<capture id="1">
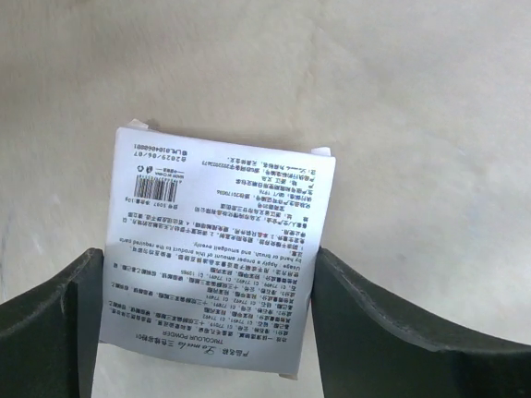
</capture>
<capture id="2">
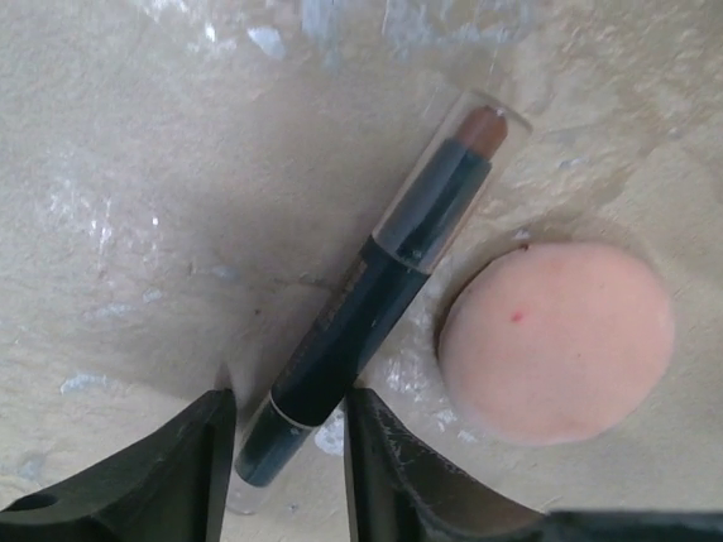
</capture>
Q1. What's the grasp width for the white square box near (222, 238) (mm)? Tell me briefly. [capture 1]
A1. Best guess: 72 millimeters.

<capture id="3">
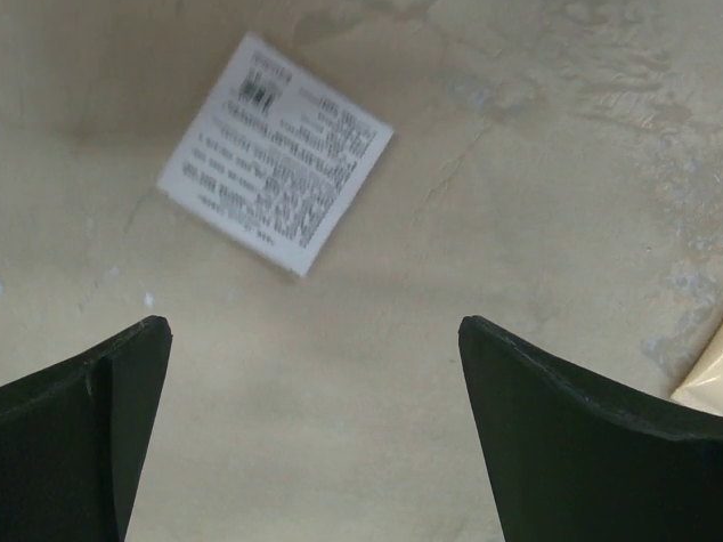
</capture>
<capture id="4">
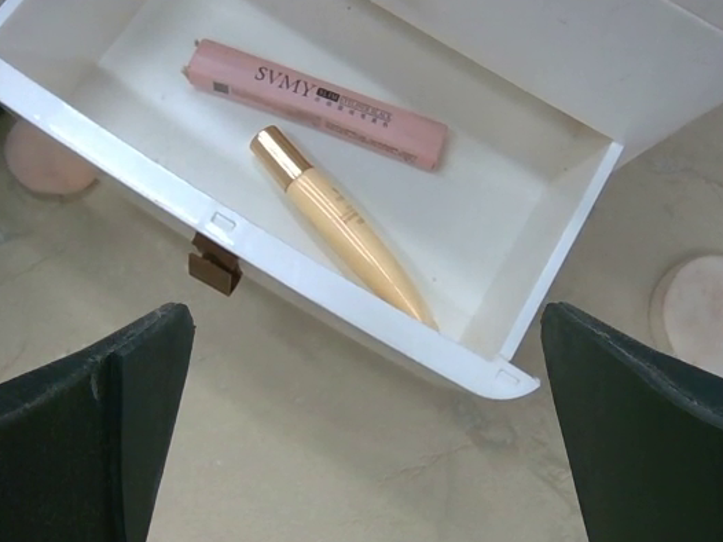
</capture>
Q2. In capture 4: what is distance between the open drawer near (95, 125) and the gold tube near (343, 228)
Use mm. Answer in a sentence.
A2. They're about 112 millimeters apart.

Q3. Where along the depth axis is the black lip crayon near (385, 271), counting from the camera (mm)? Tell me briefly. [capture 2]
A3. 125 millimeters.

